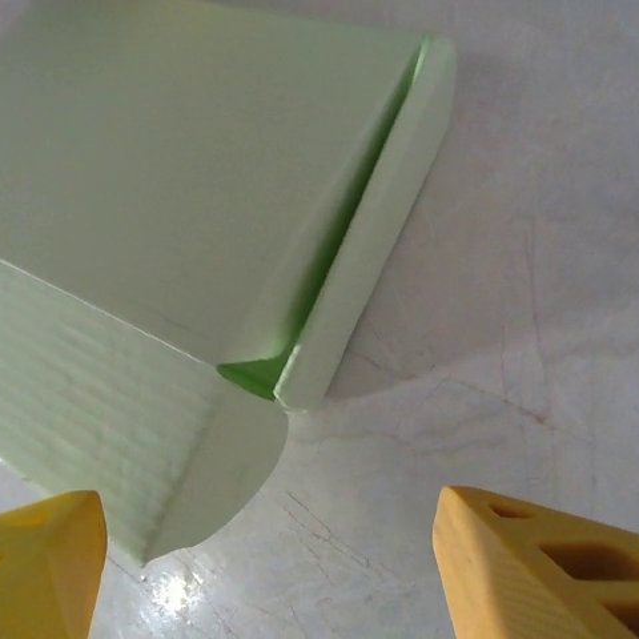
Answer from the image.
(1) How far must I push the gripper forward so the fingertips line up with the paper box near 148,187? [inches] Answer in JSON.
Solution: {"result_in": 2.6}
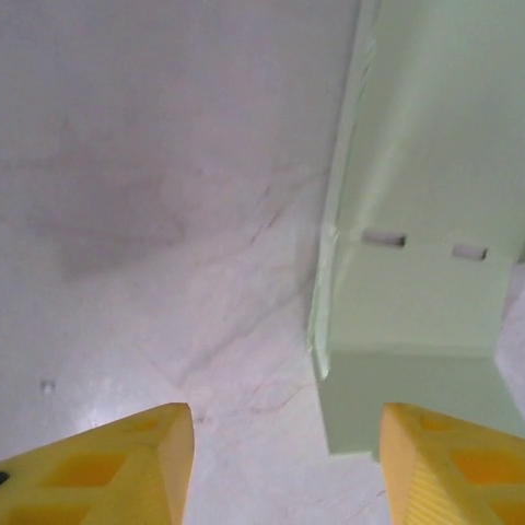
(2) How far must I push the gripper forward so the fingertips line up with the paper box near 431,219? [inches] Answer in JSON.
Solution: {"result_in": 4.0}
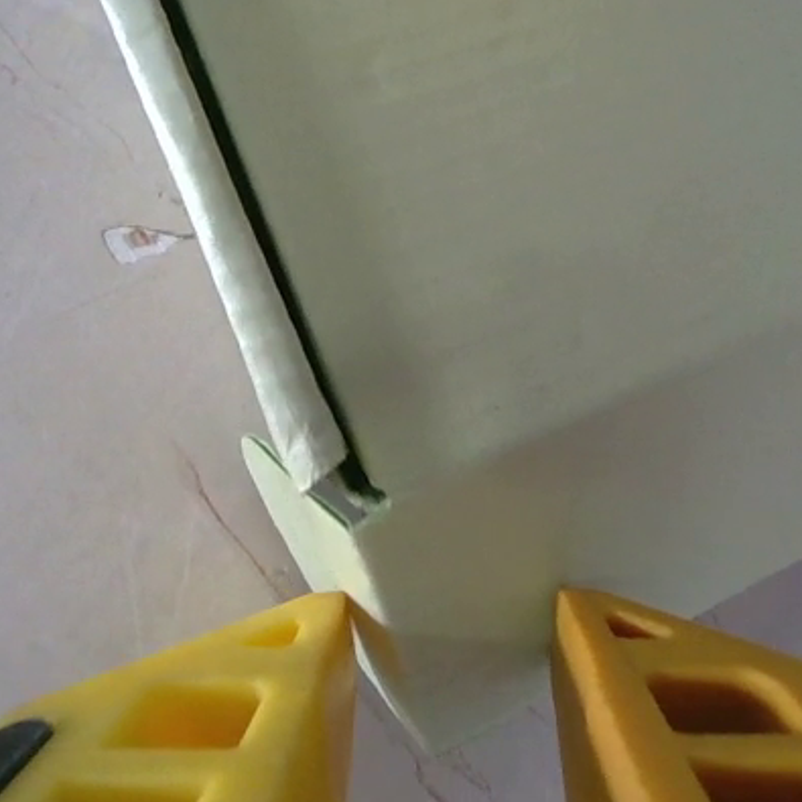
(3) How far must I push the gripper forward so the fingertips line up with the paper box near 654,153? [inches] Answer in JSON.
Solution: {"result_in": 0.5}
